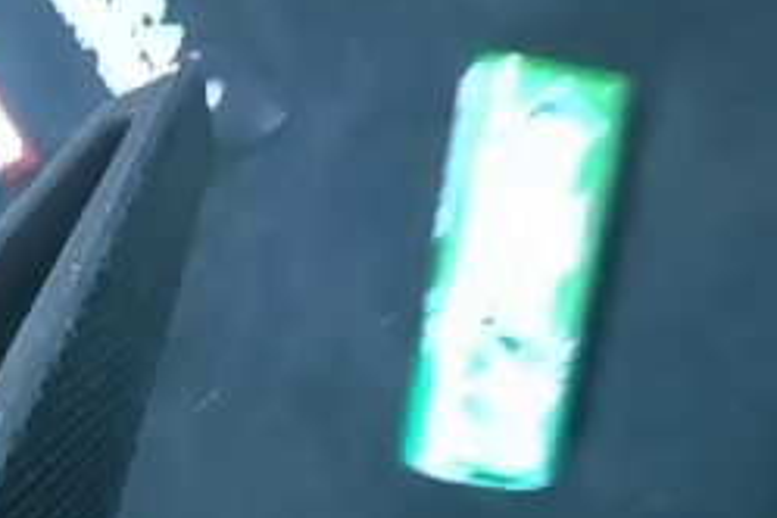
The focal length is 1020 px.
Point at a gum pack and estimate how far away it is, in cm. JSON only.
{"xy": [519, 266], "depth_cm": 19.5}
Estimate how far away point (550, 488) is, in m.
0.220
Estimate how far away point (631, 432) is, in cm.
21.7
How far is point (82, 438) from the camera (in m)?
0.092
